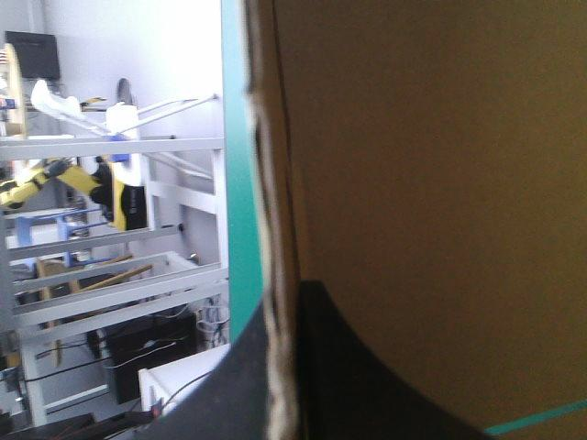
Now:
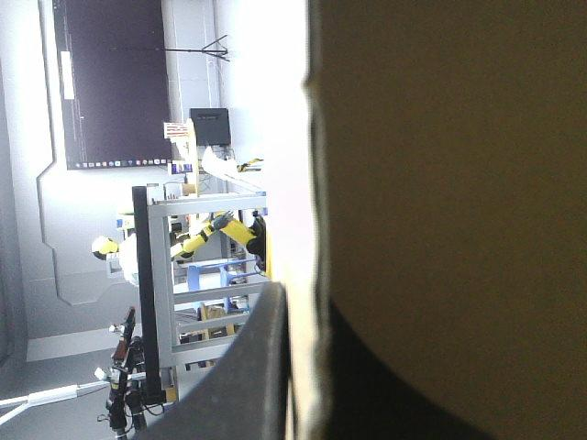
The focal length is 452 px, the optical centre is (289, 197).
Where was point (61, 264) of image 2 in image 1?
out of view
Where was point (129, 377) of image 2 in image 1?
out of view
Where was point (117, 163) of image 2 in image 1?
out of view
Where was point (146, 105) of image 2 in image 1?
out of view
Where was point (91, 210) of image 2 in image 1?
out of view
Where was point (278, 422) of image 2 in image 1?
on the gripper
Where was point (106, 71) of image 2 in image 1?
out of view
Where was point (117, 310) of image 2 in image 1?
out of view
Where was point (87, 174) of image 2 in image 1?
out of view
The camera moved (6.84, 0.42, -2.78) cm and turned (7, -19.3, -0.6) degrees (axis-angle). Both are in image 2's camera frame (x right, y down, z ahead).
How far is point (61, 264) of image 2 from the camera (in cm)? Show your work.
Same point in image 1: out of view, so can't triangulate
Depth ≈ 450.0 cm
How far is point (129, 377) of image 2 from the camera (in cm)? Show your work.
Same point in image 1: out of view, so can't triangulate
Depth ≈ 235.6 cm
